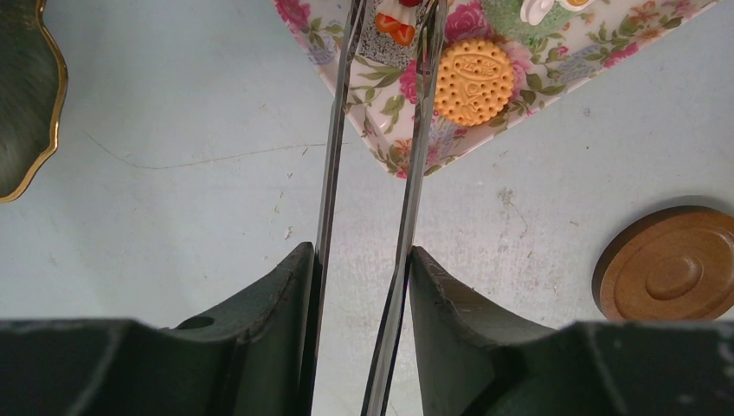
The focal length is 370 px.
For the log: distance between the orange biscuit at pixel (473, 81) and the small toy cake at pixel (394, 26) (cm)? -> approx. 6.4 cm
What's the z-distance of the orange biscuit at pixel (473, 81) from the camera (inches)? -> approx. 8.3 in
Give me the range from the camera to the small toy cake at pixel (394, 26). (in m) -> approx. 0.169 m
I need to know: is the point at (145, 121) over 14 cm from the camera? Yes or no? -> yes
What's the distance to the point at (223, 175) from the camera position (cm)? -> approx. 24.6 cm
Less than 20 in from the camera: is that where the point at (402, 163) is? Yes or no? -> yes
